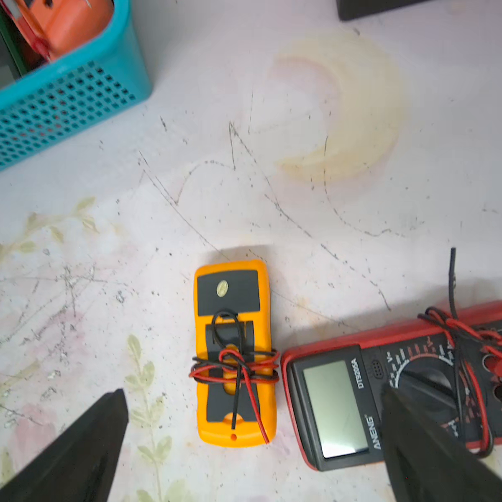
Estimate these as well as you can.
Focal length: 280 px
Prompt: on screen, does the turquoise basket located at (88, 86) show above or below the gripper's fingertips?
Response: above

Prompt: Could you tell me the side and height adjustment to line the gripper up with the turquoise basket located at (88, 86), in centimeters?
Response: 15.3 cm to the left; 9.5 cm up

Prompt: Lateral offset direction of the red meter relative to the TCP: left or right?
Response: right

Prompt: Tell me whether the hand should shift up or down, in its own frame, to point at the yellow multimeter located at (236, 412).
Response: down

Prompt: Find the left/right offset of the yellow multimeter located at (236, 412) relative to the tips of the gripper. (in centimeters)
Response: 1.0 cm to the left

